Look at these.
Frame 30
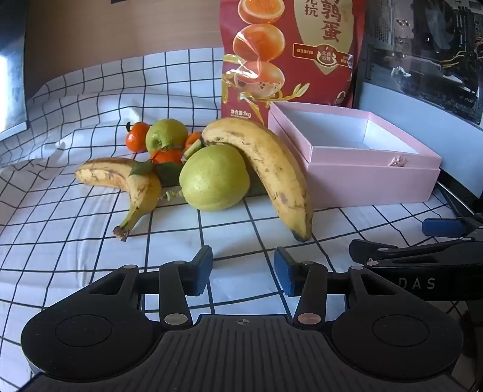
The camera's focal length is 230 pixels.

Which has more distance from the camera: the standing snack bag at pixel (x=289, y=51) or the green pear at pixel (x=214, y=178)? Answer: The standing snack bag
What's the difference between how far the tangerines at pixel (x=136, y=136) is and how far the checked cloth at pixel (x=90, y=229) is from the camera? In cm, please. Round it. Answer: ~12 centimetres
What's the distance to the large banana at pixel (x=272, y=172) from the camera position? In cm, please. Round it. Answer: ~19 centimetres
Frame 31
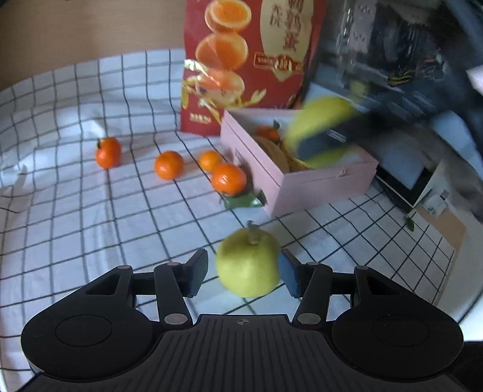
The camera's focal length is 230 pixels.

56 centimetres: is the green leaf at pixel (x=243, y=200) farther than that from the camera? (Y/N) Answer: N
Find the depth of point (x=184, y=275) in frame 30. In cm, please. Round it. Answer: ~9 centimetres
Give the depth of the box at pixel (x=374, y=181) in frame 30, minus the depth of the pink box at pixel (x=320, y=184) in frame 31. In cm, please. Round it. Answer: -8 centimetres
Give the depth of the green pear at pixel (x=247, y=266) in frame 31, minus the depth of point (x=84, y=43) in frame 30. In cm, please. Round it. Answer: -13 centimetres
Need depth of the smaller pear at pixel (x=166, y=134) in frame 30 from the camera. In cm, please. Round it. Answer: ~28 centimetres
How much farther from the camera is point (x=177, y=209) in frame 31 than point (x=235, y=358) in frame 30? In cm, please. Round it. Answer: 23 centimetres
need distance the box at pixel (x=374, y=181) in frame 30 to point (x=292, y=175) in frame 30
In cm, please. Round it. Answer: ~10 centimetres
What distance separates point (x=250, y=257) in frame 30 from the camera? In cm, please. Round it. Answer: ~17 centimetres
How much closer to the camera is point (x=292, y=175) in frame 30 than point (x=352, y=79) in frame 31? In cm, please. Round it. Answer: 24 centimetres
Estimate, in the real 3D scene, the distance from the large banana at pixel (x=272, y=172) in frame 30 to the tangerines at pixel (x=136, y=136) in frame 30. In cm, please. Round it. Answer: ~24 centimetres
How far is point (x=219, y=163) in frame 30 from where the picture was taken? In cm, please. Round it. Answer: ~19 centimetres
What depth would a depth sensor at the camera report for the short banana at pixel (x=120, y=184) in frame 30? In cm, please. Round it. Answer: ~23 centimetres
